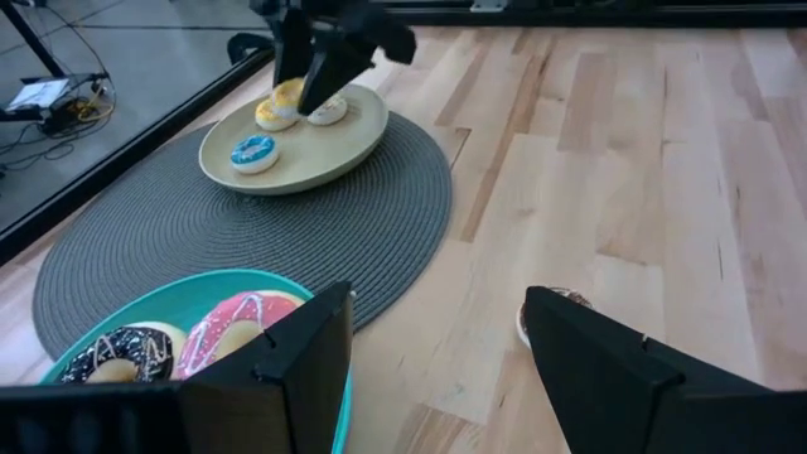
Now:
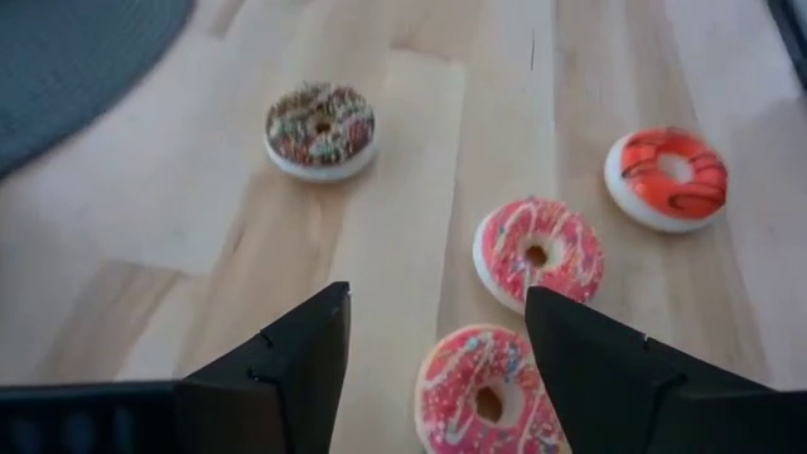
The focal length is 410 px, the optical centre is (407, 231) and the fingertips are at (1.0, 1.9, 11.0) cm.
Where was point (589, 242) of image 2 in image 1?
out of view
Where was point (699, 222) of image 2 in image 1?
out of view
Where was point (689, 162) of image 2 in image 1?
out of view
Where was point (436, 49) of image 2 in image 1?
[634, 255]
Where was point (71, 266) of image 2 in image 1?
[394, 405]
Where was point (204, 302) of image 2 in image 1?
[484, 444]
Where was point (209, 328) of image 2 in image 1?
out of view
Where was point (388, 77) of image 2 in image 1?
[598, 279]
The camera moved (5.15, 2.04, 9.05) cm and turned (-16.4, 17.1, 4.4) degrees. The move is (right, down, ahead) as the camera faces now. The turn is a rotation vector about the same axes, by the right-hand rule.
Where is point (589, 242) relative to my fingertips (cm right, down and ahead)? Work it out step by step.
Same point in image 1: out of view, so can't triangulate
Estimated depth ≈ 15.2 cm
Right of the camera = (x − centre x) × depth / focal length = (589 − 407) × 15.2 / 410 = 6.7 cm
Down from the camera = (y − centre y) × depth / focal length = (242 − 231) × 15.2 / 410 = 0.4 cm
From the fingertips = (right, down, depth) − fingertips = (6.7, 0.4, 15.2) − (1.0, 1.9, 11.0) = (5.7, -1.5, 4.2) cm
If I closed now, would that point be between the fingertips? no
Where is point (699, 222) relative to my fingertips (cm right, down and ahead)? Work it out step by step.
Same point in image 1: out of view, so can't triangulate
Estimated depth ≈ 16.5 cm
Right of the camera ≈ 11.9 cm
Down from the camera ≈ -0.4 cm
From the fingertips = (right, down, depth) − fingertips = (11.9, -0.4, 16.5) − (1.0, 1.9, 11.0) = (10.9, -2.3, 5.5) cm
If I closed now, would that point be between the fingertips? no
